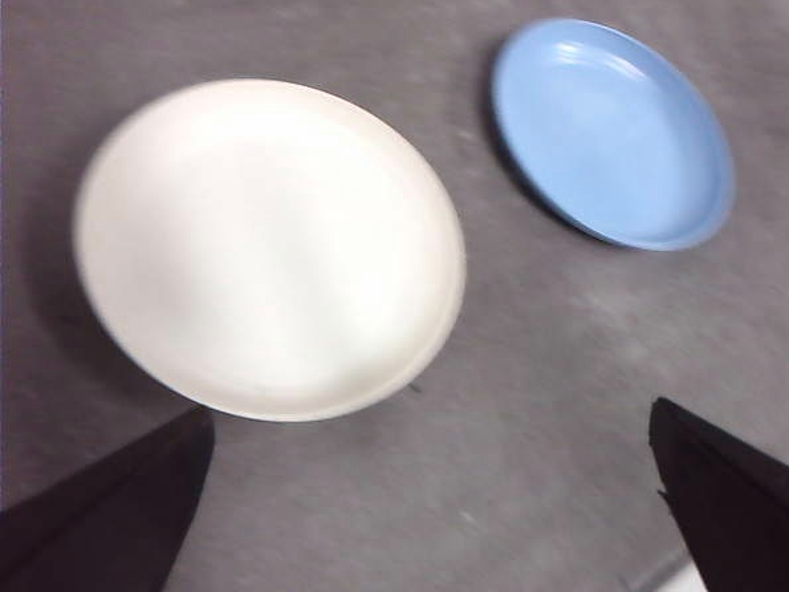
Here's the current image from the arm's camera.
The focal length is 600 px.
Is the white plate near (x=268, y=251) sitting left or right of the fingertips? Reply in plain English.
Relative to the end effector, the white plate near (x=268, y=251) falls on the left.
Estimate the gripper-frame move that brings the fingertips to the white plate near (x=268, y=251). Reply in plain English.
The fingertips will meet the white plate near (x=268, y=251) after a gripper-frame move of 9.5 cm to the left, 3.7 cm down and 22.1 cm forward.
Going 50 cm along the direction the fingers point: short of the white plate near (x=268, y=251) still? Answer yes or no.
No.
